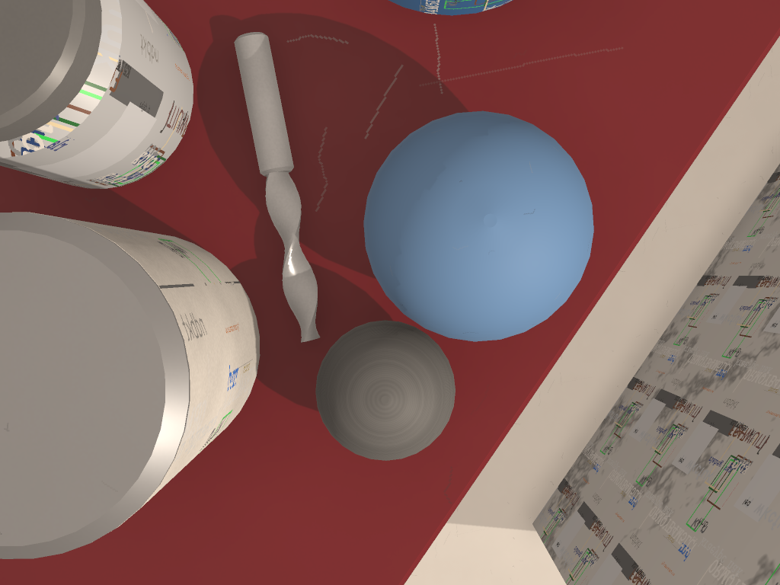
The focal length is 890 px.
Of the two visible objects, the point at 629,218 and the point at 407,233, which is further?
the point at 629,218

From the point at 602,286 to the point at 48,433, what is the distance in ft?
0.596

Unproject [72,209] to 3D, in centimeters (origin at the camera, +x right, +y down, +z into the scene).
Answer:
(-10.5, -2.7, 29.3)

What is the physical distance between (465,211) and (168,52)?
0.332 ft

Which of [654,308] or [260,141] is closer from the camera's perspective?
[260,141]

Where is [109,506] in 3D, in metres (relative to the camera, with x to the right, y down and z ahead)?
(-0.058, 0.045, 0.185)

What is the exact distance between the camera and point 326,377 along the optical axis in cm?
26.1

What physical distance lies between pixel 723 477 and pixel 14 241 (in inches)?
29.77

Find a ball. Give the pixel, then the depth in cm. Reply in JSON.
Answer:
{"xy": [385, 390], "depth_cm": 25.2}

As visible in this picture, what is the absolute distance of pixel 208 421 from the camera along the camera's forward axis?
0.218 metres

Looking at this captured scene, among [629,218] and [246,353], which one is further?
[629,218]

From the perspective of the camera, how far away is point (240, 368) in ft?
0.826

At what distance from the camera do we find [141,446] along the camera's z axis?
0.184 m

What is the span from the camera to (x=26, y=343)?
184 mm

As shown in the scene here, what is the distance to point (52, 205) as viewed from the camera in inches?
11.54

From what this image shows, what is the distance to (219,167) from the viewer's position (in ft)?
0.961

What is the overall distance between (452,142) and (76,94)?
0.094 meters

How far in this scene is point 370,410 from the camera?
0.252 meters
